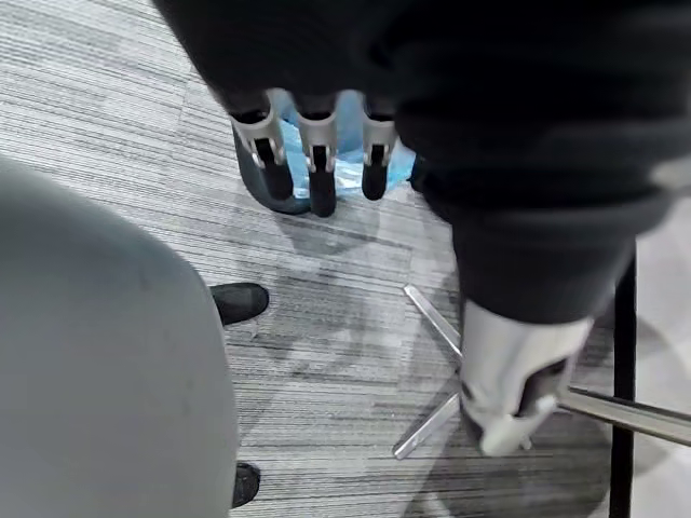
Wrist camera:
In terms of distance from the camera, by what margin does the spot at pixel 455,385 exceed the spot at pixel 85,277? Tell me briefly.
0.557 m, approximately.

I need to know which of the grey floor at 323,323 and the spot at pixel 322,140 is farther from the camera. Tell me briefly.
The grey floor at 323,323 is the more distant one.

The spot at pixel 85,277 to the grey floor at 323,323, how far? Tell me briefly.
Around 0.482 m.

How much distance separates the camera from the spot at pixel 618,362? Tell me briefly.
Estimated at 0.810 m.

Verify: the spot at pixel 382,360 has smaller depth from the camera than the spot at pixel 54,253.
Nope.

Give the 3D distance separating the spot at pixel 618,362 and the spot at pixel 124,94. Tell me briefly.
Close to 1.178 m.

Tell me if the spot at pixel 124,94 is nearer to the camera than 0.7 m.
Yep.

